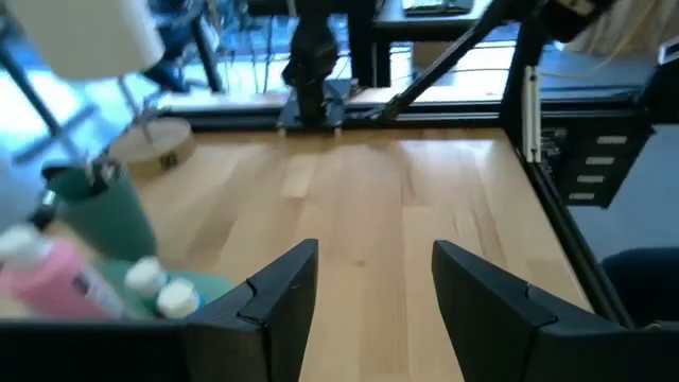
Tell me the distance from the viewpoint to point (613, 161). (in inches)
24.6 in
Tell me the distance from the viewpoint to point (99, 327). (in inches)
1.4 in
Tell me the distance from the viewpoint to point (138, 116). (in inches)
23.1 in
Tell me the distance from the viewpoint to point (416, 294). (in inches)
14.8 in
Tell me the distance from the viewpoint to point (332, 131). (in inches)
25.3 in
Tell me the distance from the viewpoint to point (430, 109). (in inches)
25.8 in
